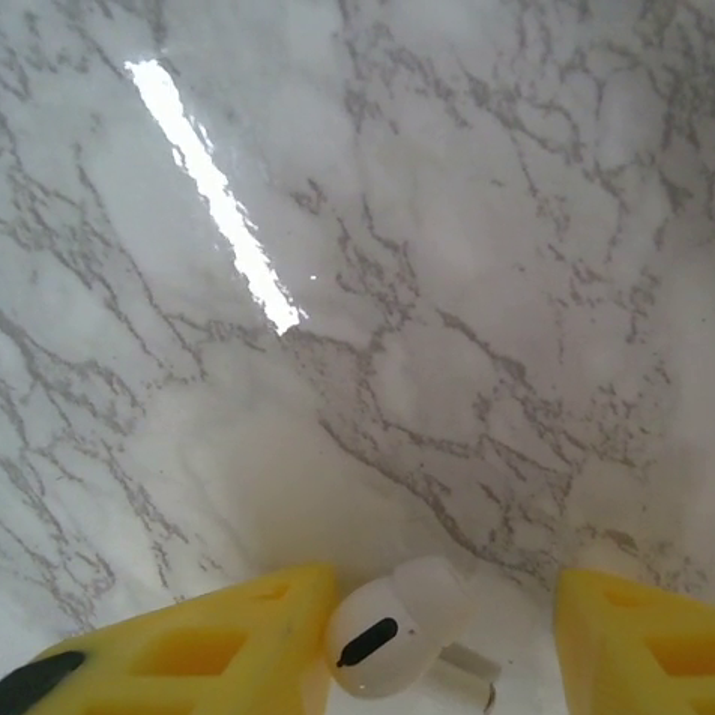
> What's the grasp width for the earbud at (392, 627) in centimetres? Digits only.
1.5
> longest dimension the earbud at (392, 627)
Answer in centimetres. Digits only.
2.2
